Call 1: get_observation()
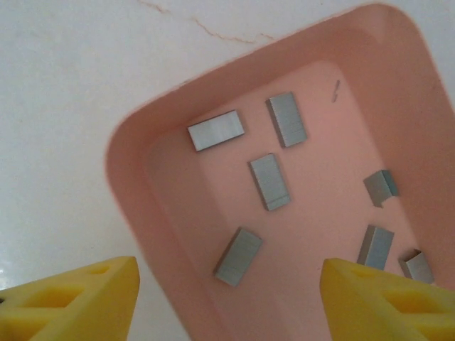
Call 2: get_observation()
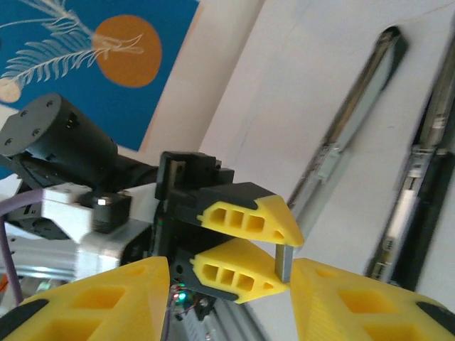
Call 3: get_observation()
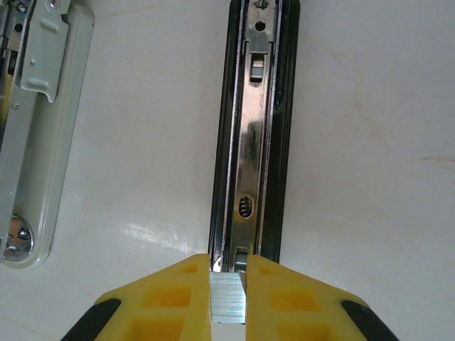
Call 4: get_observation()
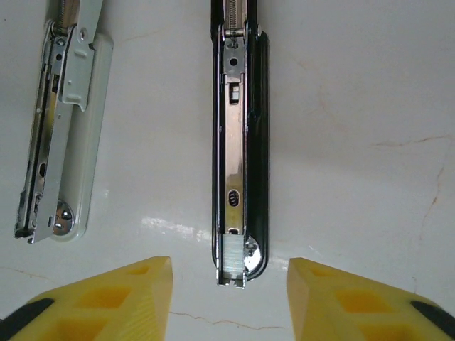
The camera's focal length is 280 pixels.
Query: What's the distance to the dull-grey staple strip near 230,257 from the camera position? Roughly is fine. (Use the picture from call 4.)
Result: Looks like 156 mm.
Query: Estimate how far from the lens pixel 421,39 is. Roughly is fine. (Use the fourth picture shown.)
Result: The depth is 144 mm.
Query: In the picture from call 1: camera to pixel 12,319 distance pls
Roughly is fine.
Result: Estimated at 58 mm.
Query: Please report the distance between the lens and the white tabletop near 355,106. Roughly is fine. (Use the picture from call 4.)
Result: Looks like 156 mm.
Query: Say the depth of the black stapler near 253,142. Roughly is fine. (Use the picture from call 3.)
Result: About 113 mm.
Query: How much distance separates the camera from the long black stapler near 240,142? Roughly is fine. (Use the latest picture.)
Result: Around 146 mm.
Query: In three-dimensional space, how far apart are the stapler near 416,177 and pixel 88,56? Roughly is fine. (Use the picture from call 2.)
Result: Estimated: 683 mm.
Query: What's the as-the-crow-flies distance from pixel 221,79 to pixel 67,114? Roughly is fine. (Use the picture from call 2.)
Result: Looks like 631 mm.
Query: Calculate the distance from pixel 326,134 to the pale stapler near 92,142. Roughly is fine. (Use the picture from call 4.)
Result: Straight line: 156 mm.
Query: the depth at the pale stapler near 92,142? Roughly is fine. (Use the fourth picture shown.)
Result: That's 197 mm.
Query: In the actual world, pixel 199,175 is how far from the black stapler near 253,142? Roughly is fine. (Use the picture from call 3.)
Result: Somewhere around 42 mm.
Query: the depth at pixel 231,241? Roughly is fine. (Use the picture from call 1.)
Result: 140 mm or so.
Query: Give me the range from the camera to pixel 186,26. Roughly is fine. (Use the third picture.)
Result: It's about 137 mm away.
